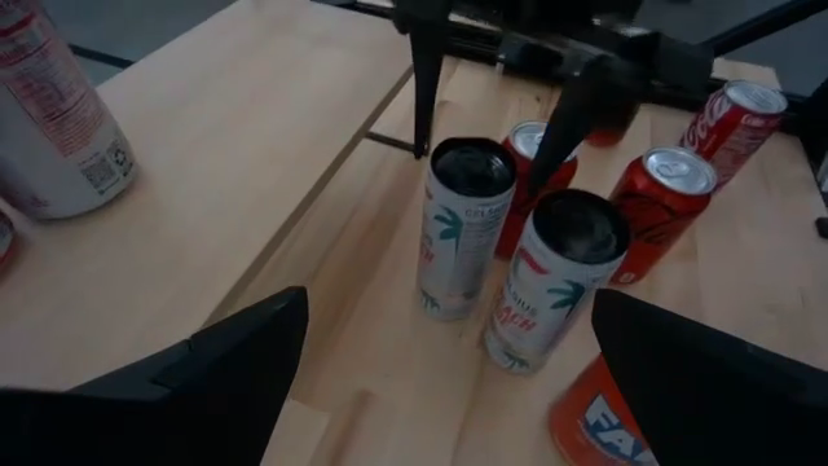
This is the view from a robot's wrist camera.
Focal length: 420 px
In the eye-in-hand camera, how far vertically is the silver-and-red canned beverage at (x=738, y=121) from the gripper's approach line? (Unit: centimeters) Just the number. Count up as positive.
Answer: +2.5
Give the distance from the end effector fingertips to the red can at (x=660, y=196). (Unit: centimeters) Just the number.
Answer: 27.2
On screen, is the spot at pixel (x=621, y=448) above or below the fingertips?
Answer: Below.
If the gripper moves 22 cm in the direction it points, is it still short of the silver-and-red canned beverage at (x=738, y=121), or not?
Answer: Yes.
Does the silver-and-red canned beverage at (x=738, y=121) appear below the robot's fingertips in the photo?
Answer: No.
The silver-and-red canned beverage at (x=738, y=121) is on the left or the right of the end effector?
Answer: right
